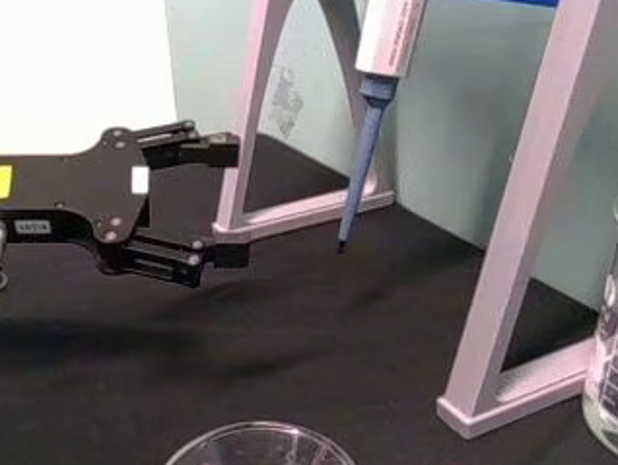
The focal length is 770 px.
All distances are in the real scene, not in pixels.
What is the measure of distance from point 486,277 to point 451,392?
0.067 meters

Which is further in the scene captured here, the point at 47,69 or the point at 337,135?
the point at 47,69

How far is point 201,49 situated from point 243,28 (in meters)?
0.136

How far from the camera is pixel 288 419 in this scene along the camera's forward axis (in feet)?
1.363

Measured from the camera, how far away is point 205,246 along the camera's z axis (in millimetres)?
371

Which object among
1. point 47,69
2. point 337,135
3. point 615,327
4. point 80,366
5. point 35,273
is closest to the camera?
point 615,327

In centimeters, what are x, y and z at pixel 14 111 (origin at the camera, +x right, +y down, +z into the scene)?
(-41.2, -17.0, 104.7)

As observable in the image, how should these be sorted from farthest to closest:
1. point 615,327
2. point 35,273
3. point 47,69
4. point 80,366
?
point 47,69 > point 35,273 > point 80,366 > point 615,327

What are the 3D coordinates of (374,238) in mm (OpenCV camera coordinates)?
(51, 6, 633)

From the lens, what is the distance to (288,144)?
0.849m

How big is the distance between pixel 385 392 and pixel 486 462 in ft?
0.239

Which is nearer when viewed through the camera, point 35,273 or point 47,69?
point 35,273

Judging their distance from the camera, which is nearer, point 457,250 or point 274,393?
point 274,393

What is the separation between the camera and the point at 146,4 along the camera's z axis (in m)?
1.068

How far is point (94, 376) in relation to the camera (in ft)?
1.480

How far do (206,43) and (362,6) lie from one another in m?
0.420

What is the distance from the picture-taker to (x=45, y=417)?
1.360ft

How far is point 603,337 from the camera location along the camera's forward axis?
1.280 ft

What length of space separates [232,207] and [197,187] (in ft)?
0.483

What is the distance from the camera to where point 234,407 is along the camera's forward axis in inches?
16.76

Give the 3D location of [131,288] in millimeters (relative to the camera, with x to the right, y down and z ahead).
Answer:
(-131, 41, 553)

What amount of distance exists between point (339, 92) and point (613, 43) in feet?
1.343

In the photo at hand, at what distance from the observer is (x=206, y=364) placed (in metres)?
0.465
